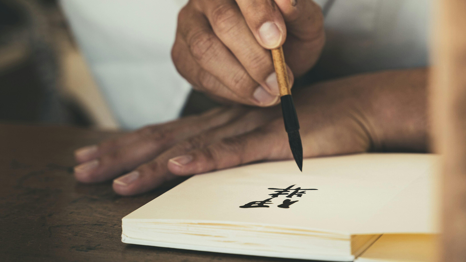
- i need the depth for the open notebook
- 0.410 m.
